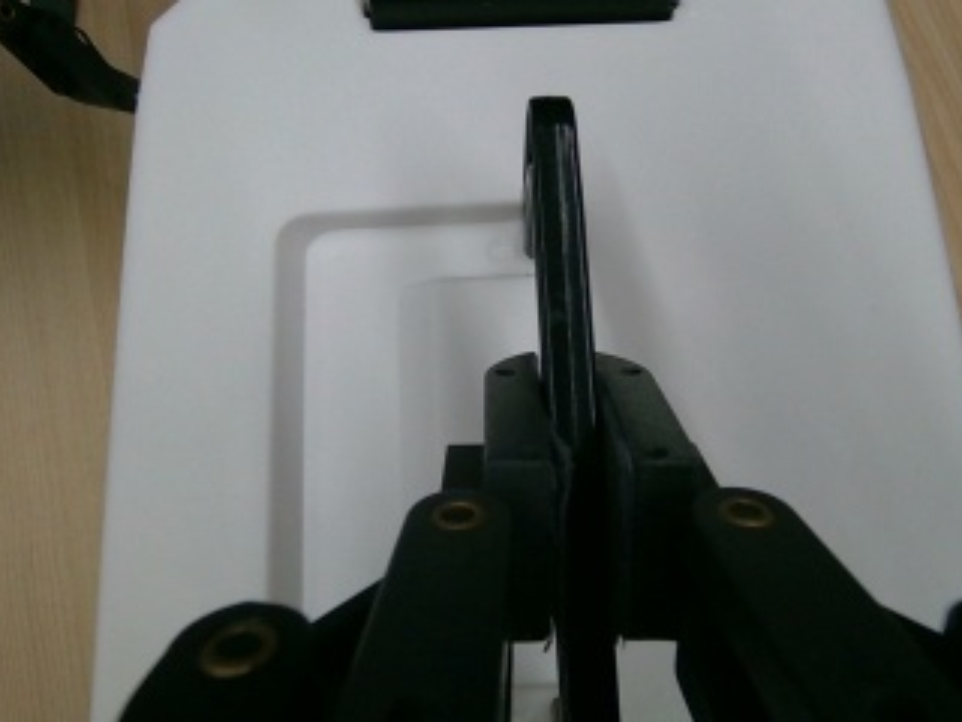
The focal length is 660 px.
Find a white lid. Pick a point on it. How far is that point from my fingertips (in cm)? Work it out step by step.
Where the fingertips would meet: at (561, 398), depth: about 11.2 cm
White lid: at (777, 227), depth: about 15.8 cm
Ahead = object depth - fingertip depth = 15.8 - 11.2 = 4.6 cm
Right of the fingertips: about 5.6 cm
Down from the fingertips: about -3.9 cm
Straight-line distance = sqrt(ahead^2 + right^2 + down^2) = sqrt(4.6^2 + 5.6^2 + (-3.9)^2) = 8.2 cm
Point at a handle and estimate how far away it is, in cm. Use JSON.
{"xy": [563, 257], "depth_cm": 9.3}
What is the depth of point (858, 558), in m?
0.139
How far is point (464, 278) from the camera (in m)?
0.158
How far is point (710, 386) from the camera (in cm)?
15.1
